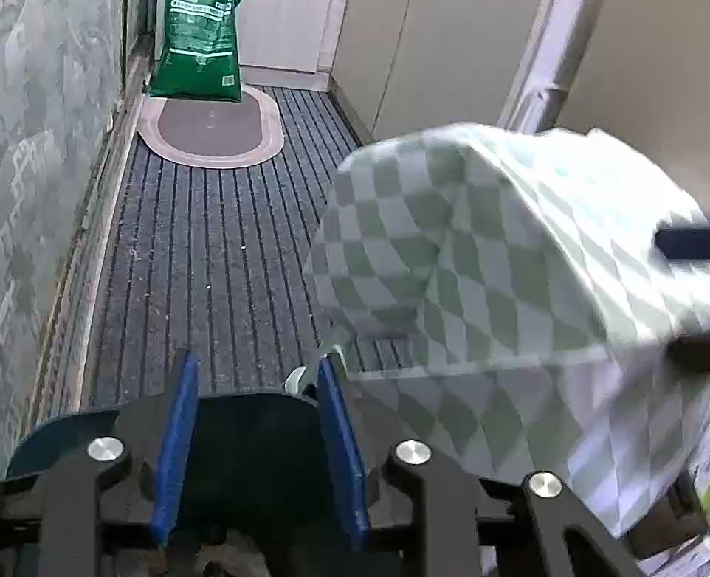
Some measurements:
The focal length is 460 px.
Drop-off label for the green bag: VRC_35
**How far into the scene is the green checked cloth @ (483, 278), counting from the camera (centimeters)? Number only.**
26.5

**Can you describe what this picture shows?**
A black gripper with blue pads is held over a dark container in a narrow space with a striped dark floor, next to green and white diamond-patterned fabric, with a green bag and an oval mat further back.

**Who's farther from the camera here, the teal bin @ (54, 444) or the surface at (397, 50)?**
surface at (397, 50)

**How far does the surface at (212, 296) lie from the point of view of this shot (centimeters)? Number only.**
70.3

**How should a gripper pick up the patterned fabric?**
Pinch a loose fold or edge and lift slowly so it doesn't snag on anything nearby.

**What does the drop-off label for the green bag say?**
The label says VRC_35.

